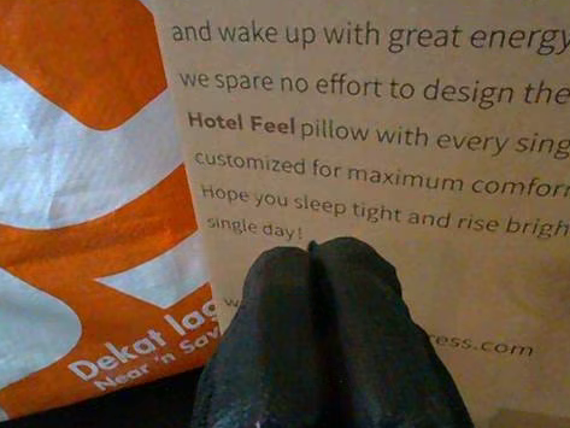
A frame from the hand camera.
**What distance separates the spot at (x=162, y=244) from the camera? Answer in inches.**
Around 9.1 inches.

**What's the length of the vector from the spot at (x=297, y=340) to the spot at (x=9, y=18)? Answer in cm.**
Around 16.5 centimetres.

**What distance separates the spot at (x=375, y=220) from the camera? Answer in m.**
Around 0.166 metres.

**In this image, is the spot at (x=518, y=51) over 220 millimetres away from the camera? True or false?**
False.

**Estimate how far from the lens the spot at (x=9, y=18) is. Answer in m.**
Around 0.167 metres.

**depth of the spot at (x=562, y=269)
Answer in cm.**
Around 15.9 centimetres.

